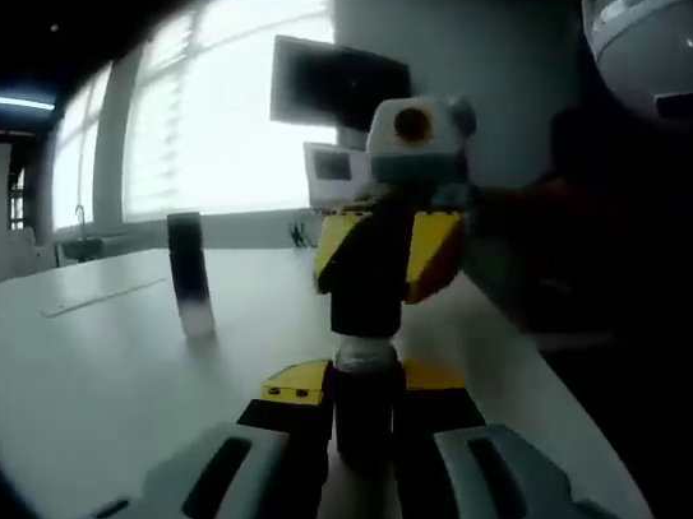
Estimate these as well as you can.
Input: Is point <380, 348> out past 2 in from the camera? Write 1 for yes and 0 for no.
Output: 1
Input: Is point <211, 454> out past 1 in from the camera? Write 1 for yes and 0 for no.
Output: 1
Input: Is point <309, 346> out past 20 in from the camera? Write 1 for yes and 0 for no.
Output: 0
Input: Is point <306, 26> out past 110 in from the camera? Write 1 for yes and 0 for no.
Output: 0
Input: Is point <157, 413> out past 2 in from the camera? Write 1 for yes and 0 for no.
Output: 1
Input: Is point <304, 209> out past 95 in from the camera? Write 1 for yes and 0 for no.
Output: 0
